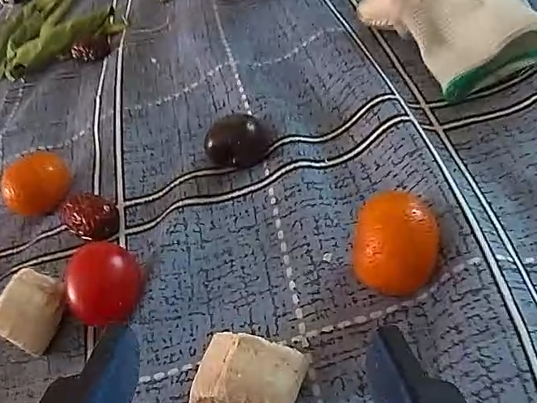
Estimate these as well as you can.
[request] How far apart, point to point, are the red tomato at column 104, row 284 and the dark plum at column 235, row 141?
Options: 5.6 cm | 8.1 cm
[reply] 8.1 cm
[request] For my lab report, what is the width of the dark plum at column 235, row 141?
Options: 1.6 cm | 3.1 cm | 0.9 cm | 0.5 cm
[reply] 3.1 cm
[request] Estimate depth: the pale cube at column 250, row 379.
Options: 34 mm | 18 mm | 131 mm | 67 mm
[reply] 131 mm
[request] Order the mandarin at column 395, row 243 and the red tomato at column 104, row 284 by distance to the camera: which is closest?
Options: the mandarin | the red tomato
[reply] the mandarin
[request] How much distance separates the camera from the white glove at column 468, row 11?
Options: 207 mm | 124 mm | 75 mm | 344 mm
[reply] 207 mm
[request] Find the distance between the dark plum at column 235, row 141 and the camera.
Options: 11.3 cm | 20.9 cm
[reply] 20.9 cm
